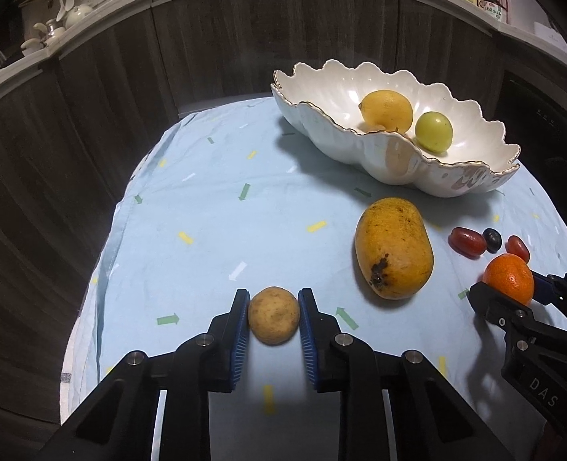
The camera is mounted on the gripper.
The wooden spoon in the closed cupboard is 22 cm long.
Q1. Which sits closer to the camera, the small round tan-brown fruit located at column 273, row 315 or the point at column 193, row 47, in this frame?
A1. The small round tan-brown fruit located at column 273, row 315

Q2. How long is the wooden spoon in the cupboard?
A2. The wooden spoon is 22 cm long.

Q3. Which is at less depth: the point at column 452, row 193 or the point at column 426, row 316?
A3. The point at column 426, row 316

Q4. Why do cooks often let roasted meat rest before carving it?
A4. So it keeps more of its juices.

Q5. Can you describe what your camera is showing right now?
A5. A small tan-brown round fruit sits between black gripper fingers on a table with a pale blue patterned cloth, with other fruits and a scalloped white bowl nearby and another gripper holding an orange fruit on the right.

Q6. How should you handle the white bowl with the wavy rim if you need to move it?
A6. Slowly, keeping it level.

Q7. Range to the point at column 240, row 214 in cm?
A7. 17.1 cm

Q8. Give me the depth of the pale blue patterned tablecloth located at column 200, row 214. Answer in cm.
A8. 17.2 cm

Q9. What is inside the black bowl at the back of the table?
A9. The bowl is white; it holds a yellow and a green fruit.

